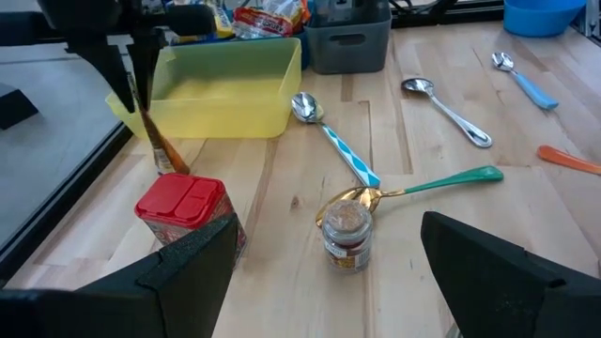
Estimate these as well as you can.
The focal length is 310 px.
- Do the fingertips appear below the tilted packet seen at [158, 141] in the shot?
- Yes.
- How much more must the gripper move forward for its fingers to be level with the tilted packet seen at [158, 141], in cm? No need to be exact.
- Roughly 23 centimetres ahead of the tips.
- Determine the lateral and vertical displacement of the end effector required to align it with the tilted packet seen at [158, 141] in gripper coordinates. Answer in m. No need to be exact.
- Move 0.17 metres to the left and 0.03 metres down.
